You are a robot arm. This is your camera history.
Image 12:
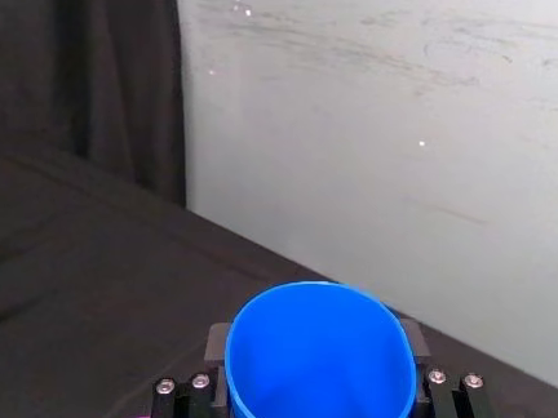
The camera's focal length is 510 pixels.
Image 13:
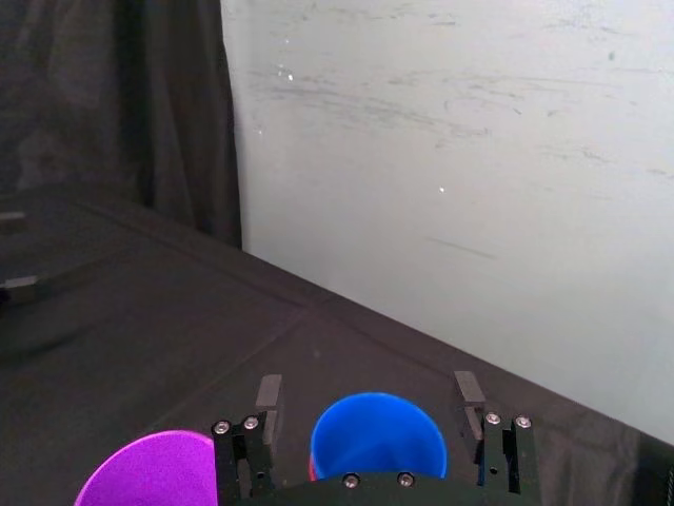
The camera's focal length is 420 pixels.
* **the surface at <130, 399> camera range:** 32.8 cm.
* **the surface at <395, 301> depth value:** 80.7 cm.
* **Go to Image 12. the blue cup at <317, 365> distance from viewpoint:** 19.1 cm.
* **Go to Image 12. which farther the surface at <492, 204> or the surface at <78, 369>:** The surface at <492, 204>.
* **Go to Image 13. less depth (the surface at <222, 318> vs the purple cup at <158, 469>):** The purple cup at <158, 469>.
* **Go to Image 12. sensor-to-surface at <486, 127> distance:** 63.9 cm.
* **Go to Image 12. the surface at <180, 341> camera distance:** 42.0 cm.
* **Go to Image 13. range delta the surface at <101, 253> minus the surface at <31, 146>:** -17.3 cm.
